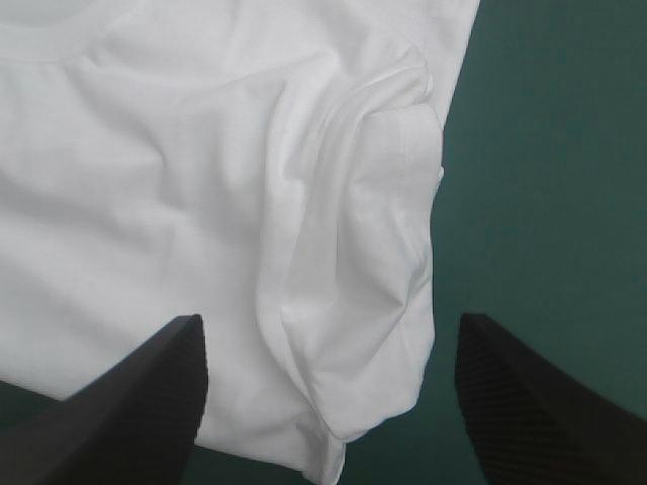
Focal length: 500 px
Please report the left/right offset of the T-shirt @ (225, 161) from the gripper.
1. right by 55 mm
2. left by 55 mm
2

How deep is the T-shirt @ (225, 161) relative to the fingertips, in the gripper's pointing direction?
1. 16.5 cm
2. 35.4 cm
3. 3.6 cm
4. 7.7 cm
1

